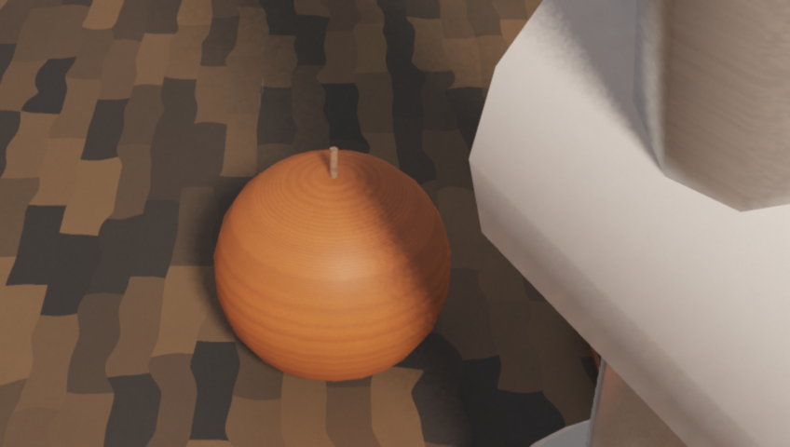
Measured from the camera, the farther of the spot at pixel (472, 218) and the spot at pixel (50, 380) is the spot at pixel (472, 218).
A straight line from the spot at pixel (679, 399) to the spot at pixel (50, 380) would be 25 centimeters long.
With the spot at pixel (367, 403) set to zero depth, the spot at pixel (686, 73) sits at -21 centimeters.
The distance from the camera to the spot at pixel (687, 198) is 22 centimeters.
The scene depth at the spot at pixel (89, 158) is 53 centimeters.
